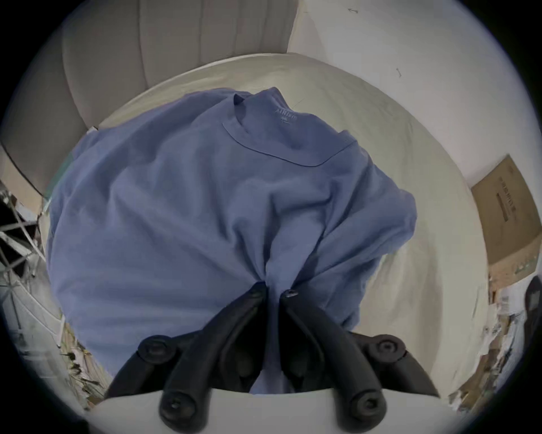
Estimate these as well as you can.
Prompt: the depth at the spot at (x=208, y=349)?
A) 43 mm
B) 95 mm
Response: A)

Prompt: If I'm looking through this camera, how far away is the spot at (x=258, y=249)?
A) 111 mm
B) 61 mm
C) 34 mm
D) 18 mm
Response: A)

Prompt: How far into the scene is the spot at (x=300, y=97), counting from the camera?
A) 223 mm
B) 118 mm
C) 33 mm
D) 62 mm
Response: A)

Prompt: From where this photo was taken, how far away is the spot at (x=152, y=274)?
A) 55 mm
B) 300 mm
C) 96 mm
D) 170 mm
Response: C)

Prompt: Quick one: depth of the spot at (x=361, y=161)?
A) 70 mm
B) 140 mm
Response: B)

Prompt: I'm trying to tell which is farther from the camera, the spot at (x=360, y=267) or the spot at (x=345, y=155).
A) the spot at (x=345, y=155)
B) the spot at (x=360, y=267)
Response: A)

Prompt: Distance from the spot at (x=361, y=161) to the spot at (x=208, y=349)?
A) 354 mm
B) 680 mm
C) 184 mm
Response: C)

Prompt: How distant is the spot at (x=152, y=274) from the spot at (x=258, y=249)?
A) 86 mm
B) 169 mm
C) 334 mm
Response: A)

